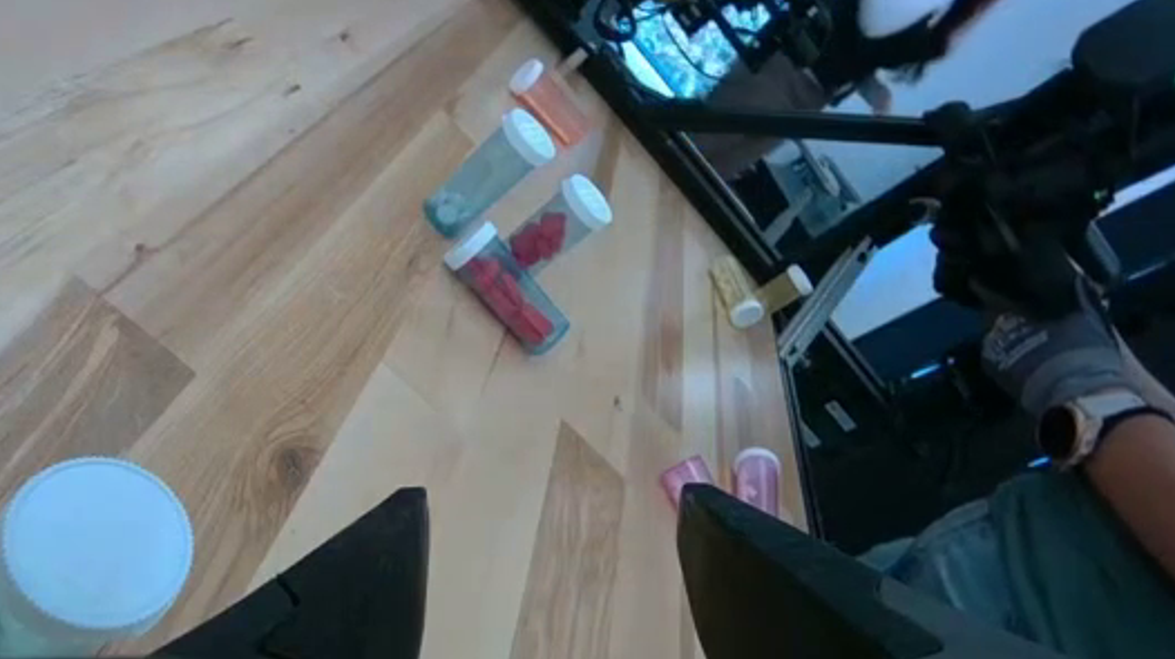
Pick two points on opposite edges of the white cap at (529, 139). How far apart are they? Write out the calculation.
Actual size ≈ 2.6 cm
Endpoints: (505, 115), (550, 159)
Apparent size = √((550 − 505)² + (159 − 115)²) = 63 px
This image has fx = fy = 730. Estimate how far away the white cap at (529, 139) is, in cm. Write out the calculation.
Distance from the camera = focal length × actual size / apparent size = 730 × 2.6 / 63 = 30.1 cm
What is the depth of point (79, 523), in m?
0.10
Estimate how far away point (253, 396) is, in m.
0.21
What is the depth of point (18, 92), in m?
0.21
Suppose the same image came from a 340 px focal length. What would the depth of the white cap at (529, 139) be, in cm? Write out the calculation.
Distance from the camera = focal length × actual size / apparent size = 340 × 2.6 / 63 = 14.0 cm
